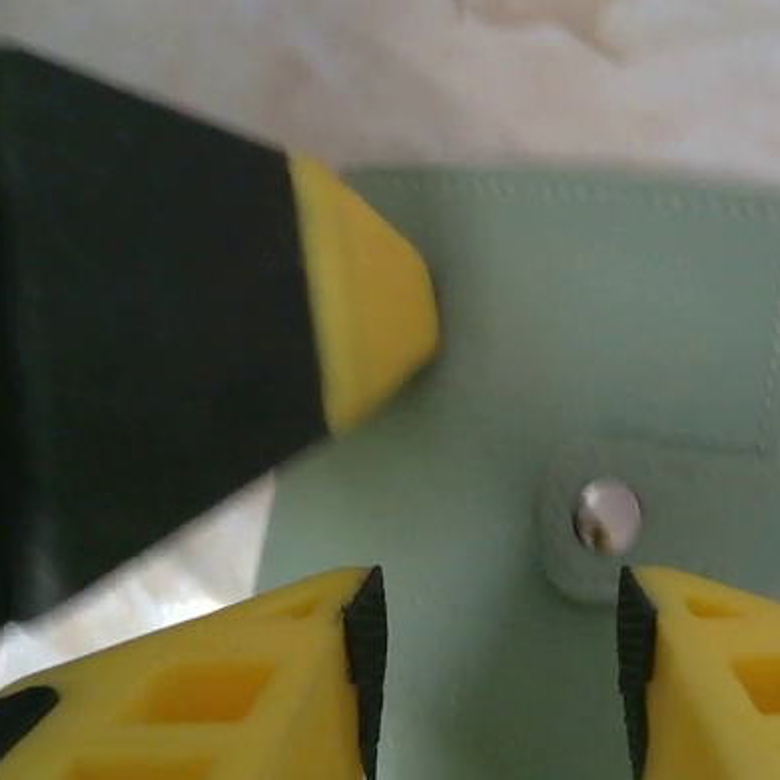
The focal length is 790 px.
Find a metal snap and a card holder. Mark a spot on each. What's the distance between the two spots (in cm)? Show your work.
Metal snap: at (609, 515), depth ≈ 12.0 cm
Card holder: at (639, 302), depth ≈ 12.8 cm
Difference across the image ≈ 3.3 cm
Depth difference = 12.8 − 12.0 = 0.8 cm
Distance = √(difference across the image² + depth difference²) = √(3.3² + 0.8²) = 3.4 cm
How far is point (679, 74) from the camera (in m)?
0.144
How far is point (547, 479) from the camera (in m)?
0.124
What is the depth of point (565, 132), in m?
0.147
